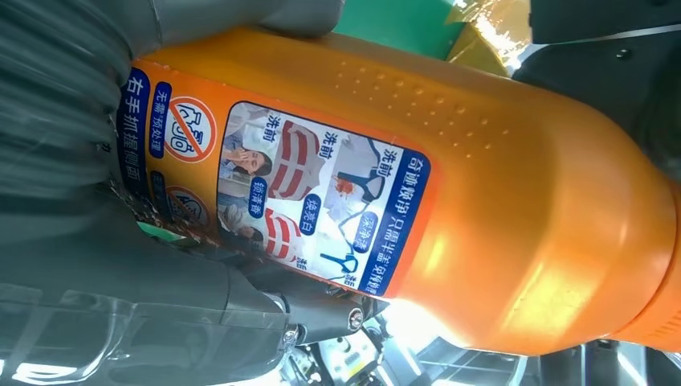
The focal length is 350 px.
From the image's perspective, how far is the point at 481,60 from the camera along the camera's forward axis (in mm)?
531
